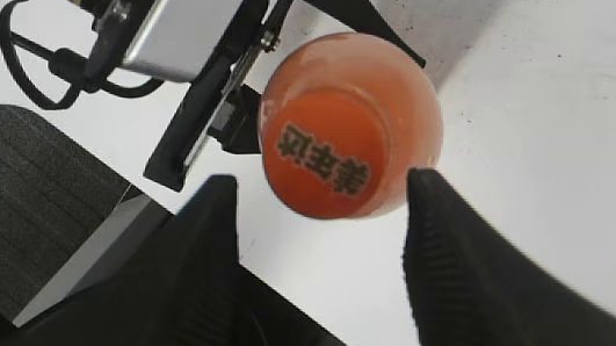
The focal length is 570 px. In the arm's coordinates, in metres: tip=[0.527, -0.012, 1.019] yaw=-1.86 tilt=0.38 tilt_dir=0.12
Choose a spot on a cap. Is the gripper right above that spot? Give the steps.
Cap: pixel (327, 155)
Where the gripper would land: (324, 211)
Error right in the image ≈ 0.000 m
Error up in the image ≈ 0.013 m
Image right, in the arm's axes = (cos(yaw), sin(yaw)) = (cos(-1.86), sin(-1.86)) = (-0.285, -0.958)
Image up, in the arm's axes = (-sin(yaw), cos(yaw)) = (0.958, -0.285)
Move = error right × image right + error up × image up = 0.000 × (-0.285, -0.958) + 0.013 × (0.958, -0.285) = (0.012, -0.004) m
Target = tip + move = (0.527, -0.012) + (0.012, -0.004) = (0.539, -0.016) m
Length of the move = √(0.012² + (-0.004)²) = 0.013 m
Lined up (within 0.02 m)? 0.013 < 0.02, so yes
